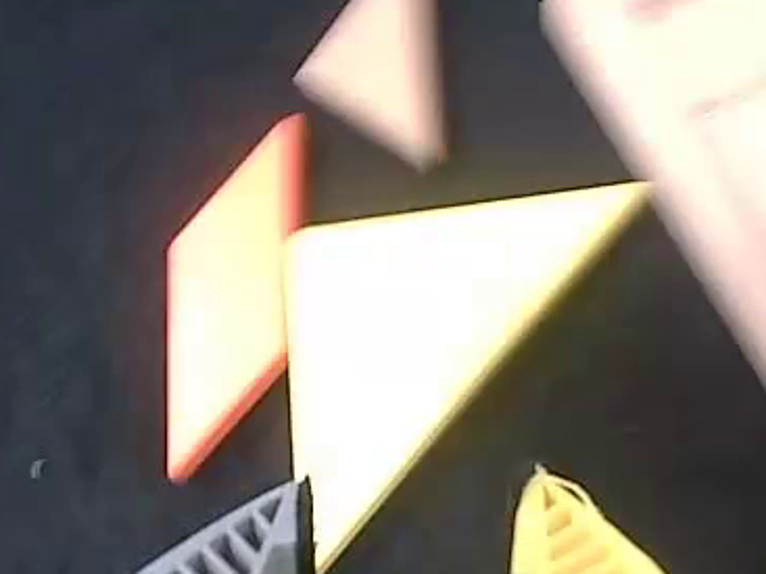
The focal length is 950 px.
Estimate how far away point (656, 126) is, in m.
0.182
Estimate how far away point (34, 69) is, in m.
0.221
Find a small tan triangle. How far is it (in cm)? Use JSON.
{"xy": [374, 69], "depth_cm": 19.9}
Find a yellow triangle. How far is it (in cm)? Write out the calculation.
Location: (410, 305)
Endpoints: (308, 227), (484, 379)
Apparent size = sqrt((484 - 308)^2 + (379 - 227)^2) = 233 px
Physical size: about 4.8 cm
Distance = focal length * physical size / apparent size = 950 * 4.8 / 233 = 19.6 cm
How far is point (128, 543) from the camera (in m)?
0.196
